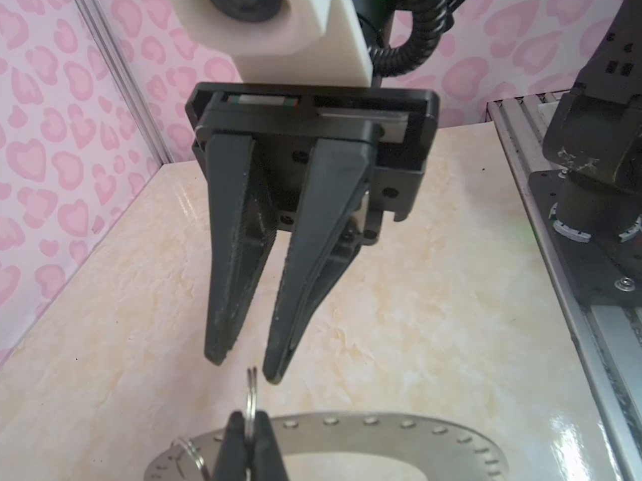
Q: Range to pixel column 217, row 108?
A: 0.134 m.
Q: Range to pixel column 99, row 295?
A: 0.500 m.
Q: Range to pixel column 267, row 476?
A: 0.068 m.
Q: Range to pixel column 571, row 47?
A: 0.635 m.
